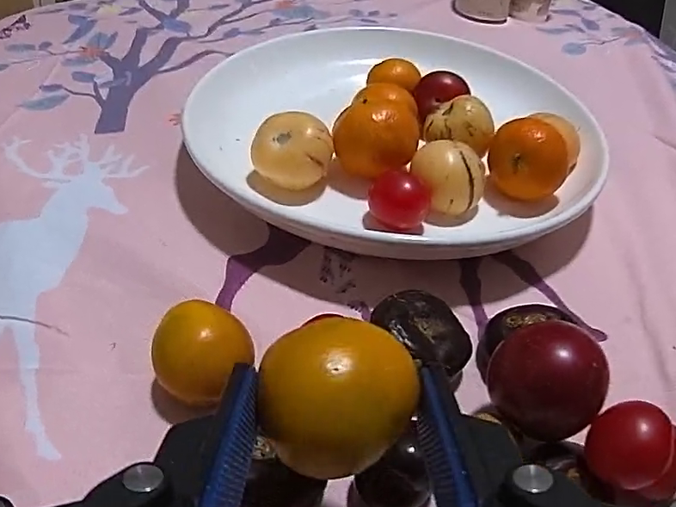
Operator: Ignore everything else; how wide is the yellow-orange fruit?
Robot: 0.036m
Operator: What depth does the camera see the yellow-orange fruit at?
Robot: 0.104m
